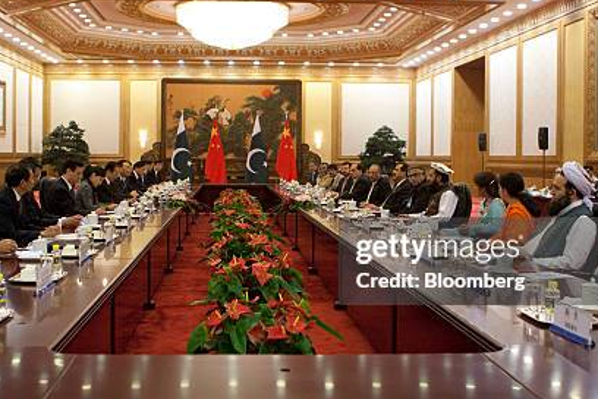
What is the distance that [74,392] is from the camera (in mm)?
1616

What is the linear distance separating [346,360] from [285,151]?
12722 mm

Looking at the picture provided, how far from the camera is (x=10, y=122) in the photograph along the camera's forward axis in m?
16.0

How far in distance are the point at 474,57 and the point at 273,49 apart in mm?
5018

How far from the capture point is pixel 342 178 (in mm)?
12598

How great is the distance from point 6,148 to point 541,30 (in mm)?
11051

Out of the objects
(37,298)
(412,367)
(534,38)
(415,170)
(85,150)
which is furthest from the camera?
(85,150)

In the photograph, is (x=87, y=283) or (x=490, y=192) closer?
(x=87, y=283)

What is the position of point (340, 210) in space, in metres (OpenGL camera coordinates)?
(0.40, -0.10, -7.21)

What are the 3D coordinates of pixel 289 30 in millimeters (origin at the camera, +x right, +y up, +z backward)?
(-213, 3780, -16214)

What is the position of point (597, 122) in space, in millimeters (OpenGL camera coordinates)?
(4193, 1091, -10538)

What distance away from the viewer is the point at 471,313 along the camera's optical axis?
255 centimetres

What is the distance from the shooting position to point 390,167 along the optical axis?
16.8 meters

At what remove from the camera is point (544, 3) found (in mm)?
11811

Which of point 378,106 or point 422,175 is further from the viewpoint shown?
point 378,106

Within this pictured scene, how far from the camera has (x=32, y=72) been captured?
1760 cm

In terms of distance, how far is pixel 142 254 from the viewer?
13.9ft

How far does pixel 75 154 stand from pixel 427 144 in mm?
8546

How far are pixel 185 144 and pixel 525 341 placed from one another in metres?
12.4

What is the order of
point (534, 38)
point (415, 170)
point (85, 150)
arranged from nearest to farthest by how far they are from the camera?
point (415, 170)
point (534, 38)
point (85, 150)

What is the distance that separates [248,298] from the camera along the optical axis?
257 cm

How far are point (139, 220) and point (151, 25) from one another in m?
10.5

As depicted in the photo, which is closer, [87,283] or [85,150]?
[87,283]
